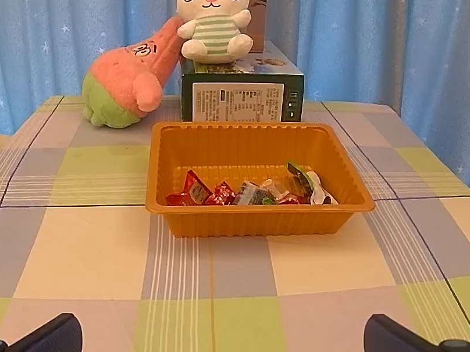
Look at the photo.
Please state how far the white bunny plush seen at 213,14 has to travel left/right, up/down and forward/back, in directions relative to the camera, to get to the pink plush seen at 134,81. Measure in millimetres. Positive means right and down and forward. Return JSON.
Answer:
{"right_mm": -141, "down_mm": 95, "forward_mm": 65}
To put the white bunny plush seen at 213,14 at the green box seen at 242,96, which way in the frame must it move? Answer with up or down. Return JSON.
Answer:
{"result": "down"}
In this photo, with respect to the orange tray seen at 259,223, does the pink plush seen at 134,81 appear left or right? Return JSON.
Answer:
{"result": "left"}
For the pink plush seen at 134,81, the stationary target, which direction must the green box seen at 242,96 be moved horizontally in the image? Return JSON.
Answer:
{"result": "left"}
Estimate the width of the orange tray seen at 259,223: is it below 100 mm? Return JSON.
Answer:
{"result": false}
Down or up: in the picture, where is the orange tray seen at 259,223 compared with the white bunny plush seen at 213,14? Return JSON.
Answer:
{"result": "down"}
